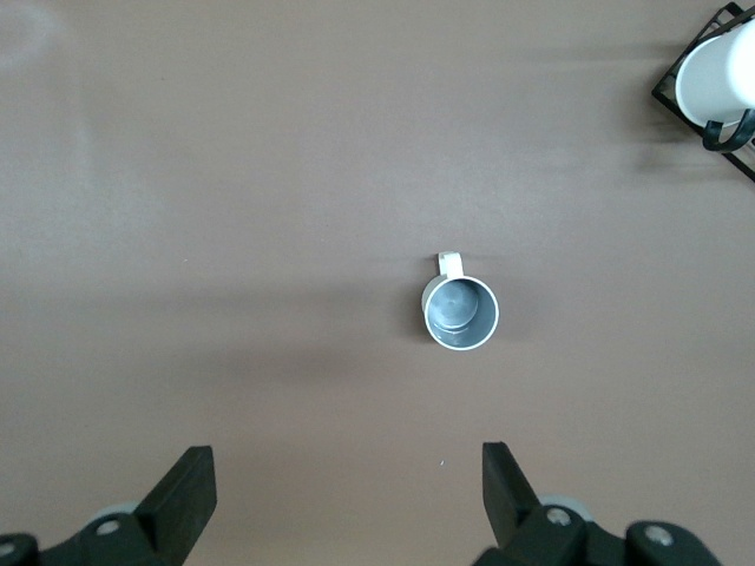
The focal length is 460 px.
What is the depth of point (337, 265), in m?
0.60
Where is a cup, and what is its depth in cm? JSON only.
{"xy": [714, 77], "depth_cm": 44.5}
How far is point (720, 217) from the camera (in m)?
0.58
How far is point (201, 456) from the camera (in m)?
0.14
